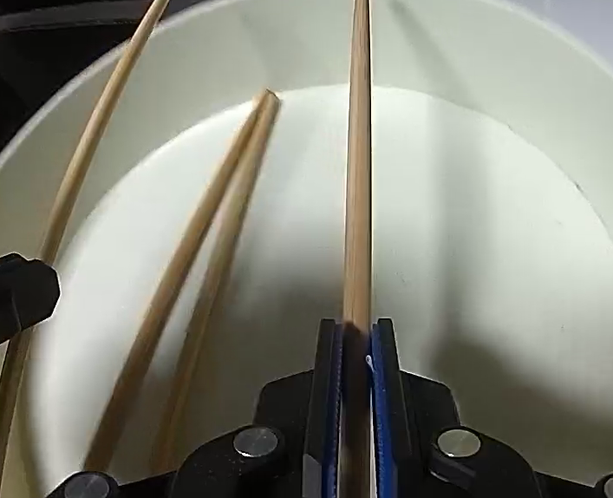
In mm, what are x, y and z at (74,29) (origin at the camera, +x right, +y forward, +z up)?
(-225, 441, 202)

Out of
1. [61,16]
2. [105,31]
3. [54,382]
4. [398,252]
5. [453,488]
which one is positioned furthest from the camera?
[61,16]

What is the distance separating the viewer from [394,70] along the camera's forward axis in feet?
0.751

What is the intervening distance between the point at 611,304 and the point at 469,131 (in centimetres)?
9.4

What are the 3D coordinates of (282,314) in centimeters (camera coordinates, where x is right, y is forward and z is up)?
(-0.9, 20.4, -2.5)

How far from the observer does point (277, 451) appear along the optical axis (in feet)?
0.253

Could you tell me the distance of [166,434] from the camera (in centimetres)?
19.1

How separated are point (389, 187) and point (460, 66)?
0.194ft

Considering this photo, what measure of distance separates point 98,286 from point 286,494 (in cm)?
19.3

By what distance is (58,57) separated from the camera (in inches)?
16.72

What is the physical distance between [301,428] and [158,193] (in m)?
0.191

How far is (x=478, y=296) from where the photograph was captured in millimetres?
182

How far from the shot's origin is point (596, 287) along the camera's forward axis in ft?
0.548

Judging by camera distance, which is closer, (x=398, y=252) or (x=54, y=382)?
(x=398, y=252)

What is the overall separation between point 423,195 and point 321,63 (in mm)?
83

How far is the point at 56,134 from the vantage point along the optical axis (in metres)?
0.233

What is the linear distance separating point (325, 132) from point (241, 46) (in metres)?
0.058

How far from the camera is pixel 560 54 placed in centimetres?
15.8

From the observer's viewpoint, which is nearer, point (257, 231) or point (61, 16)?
point (257, 231)

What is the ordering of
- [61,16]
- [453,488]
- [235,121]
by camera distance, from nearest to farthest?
1. [453,488]
2. [235,121]
3. [61,16]

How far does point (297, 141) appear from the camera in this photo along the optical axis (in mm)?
241

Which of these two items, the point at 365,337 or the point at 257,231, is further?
the point at 257,231

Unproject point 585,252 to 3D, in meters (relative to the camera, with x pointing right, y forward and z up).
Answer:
(0.101, 0.174, -0.002)
